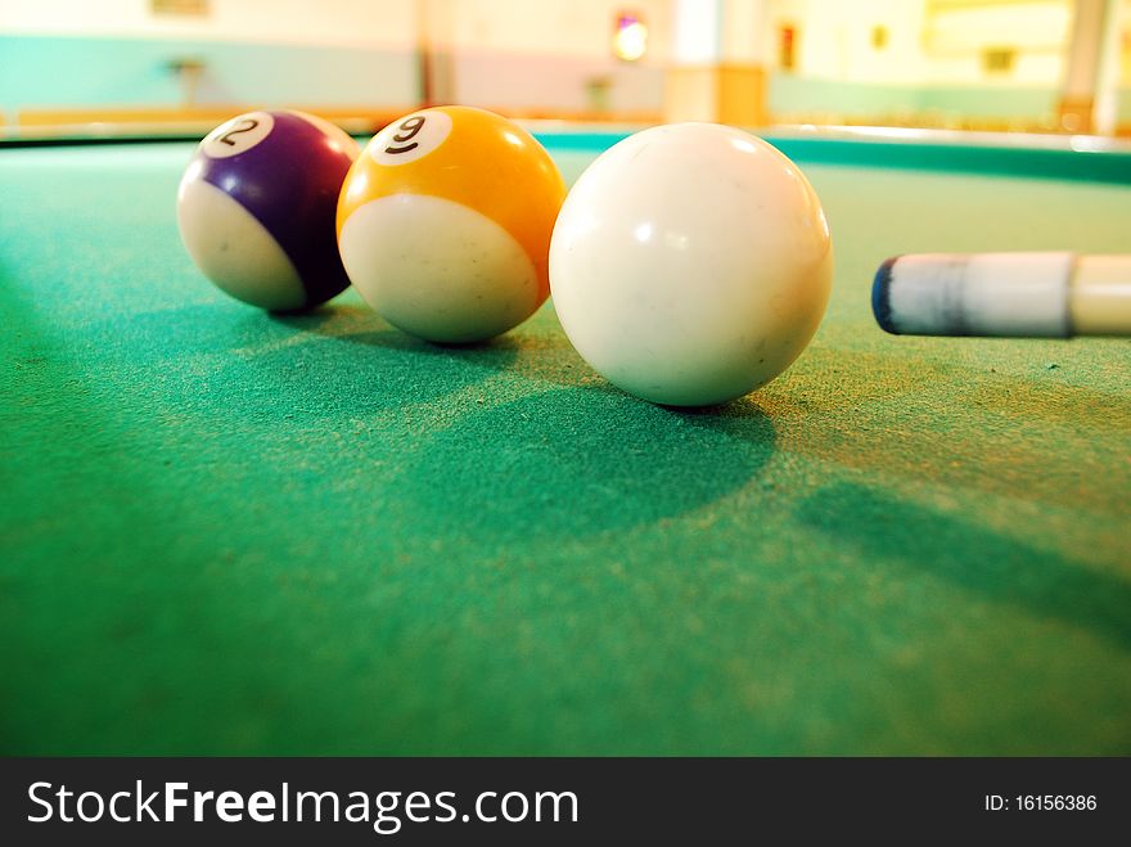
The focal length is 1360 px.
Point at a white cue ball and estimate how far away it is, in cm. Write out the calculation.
Location: (692, 265)
Edge pixels: (589, 363), (794, 165)
Span in pixels = sqrt((794 - 589)^2 + (363 - 165)^2) = 285 px
Actual span: about 6.1 cm
Depth = focal length * actual span / span in pixels = 1360 * 6.1 / 285 = 29.1 cm
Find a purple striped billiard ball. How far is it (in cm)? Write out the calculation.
Location: (267, 208)
Edge pixels: (267, 113), (267, 306)
Span in pixels = 306 - 113 = 193 px
Actual span: about 5.2 cm
Depth = focal length * actual span / span in pixels = 1360 * 5.2 / 193 = 36.6 cm
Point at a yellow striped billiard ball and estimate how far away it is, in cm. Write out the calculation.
Location: (451, 224)
Edge pixels: (441, 342), (462, 108)
Span in pixels = sqrt((462 - 441)^2 + (342 - 108)^2) = 235 px
Actual span: about 5.8 cm
Depth = focal length * actual span / span in pixels = 1360 * 5.8 / 235 = 33.6 cm
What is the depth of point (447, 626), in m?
0.232
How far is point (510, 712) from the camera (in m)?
0.217
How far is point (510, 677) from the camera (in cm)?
22.3
